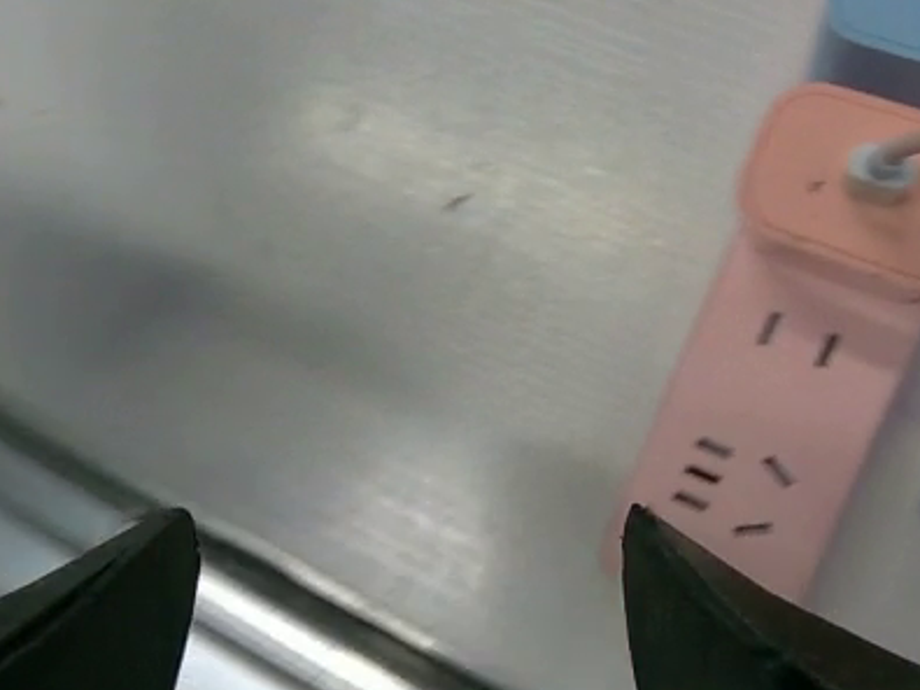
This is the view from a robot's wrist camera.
To be level with the blue charger seen at (909,24), the gripper must still advance 7 centimeters.
To be level with the pink power strip seen at (800,350), the gripper must still advance 6 centimeters.
The TCP must translate sideways to align with the blue charger seen at (909,24), by 8 centimeters to the right.
Relative to my fingers, the pink power strip seen at (800,350) is on my right.
